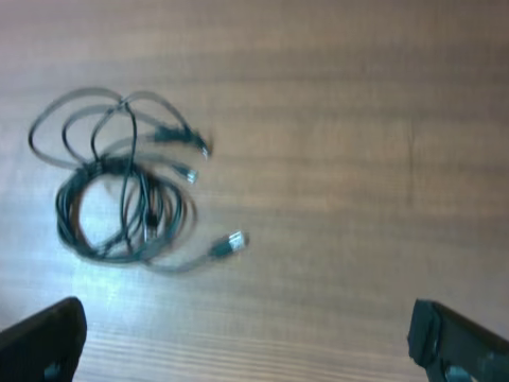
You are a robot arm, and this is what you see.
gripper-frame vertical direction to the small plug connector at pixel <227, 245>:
down
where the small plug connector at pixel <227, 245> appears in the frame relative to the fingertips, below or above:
above
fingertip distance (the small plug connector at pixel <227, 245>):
23 cm
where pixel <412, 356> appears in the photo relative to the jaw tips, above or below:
below
